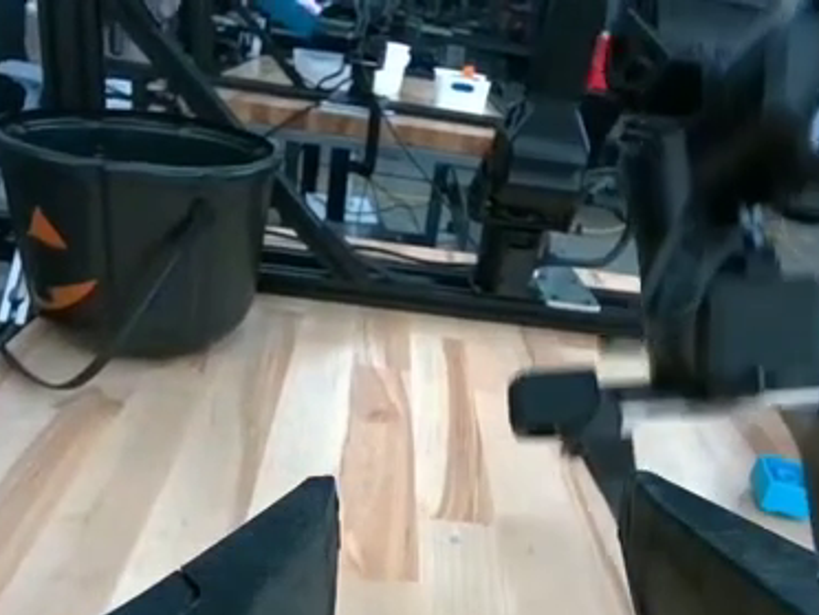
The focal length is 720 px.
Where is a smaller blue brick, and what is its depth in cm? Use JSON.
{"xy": [778, 481], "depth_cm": 43.5}
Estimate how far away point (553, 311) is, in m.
0.64
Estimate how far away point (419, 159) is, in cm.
158.0
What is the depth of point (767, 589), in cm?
6.9
